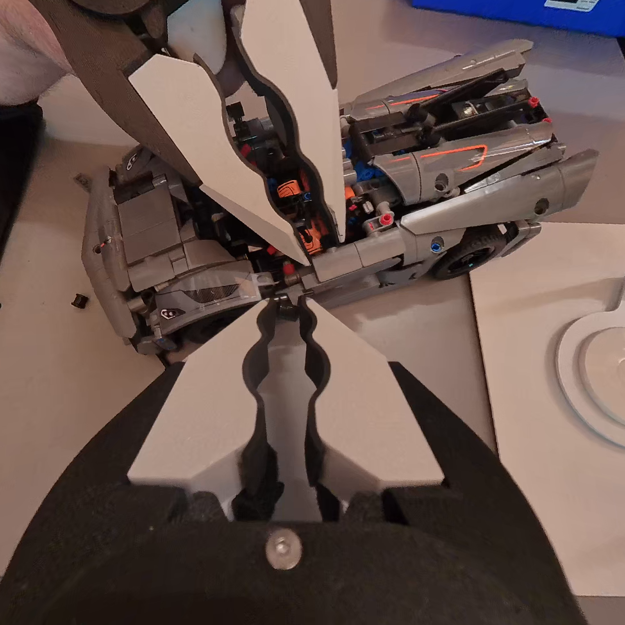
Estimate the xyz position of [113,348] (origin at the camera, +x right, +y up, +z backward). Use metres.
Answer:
(-0.129, -0.024, -0.190)

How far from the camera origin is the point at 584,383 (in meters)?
0.202

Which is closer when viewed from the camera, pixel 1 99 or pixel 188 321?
pixel 188 321

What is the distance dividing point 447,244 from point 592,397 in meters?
0.128

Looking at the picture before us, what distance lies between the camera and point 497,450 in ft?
0.622

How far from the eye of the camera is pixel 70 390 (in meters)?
0.178

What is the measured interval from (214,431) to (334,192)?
0.395 feet

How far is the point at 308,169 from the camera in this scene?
0.148 metres

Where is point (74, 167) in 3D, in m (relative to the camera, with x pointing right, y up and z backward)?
(-0.185, 0.110, -0.235)

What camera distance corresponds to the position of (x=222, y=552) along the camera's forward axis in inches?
1.79

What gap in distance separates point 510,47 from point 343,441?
9.89 inches

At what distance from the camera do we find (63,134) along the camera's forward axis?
244 mm

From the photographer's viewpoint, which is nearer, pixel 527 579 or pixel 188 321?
pixel 527 579

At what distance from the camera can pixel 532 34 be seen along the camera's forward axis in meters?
0.331

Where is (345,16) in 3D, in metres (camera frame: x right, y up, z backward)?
(0.027, 0.279, -0.321)

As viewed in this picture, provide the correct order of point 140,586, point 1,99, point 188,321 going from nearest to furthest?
point 140,586 < point 188,321 < point 1,99

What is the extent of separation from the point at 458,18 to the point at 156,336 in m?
0.403

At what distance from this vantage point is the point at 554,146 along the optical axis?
0.187 m

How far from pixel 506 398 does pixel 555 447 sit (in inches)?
1.43

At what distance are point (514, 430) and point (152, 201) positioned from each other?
0.247 m

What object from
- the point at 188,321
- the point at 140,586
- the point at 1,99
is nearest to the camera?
the point at 140,586

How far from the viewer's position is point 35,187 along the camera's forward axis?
22.5 cm
